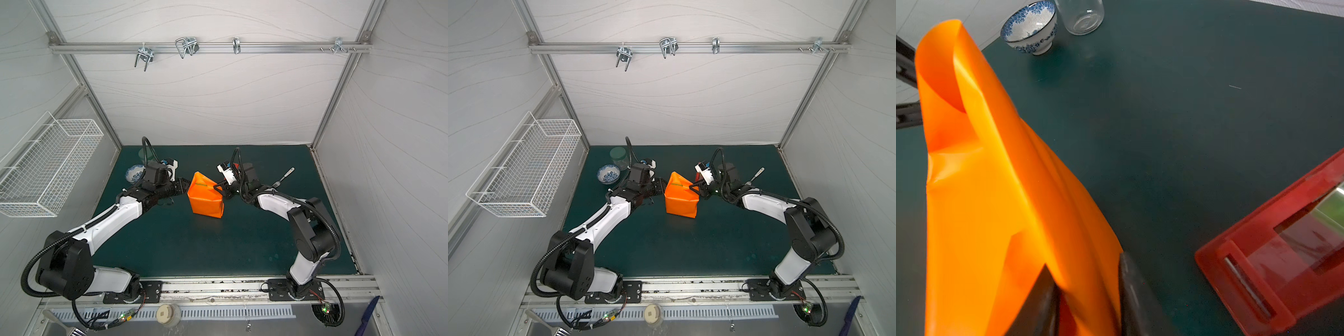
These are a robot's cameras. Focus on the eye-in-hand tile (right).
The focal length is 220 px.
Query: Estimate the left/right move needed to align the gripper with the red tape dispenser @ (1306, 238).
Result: right by 13.5 centimeters
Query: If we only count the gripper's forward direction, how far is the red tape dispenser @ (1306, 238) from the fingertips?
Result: 3.1 centimeters
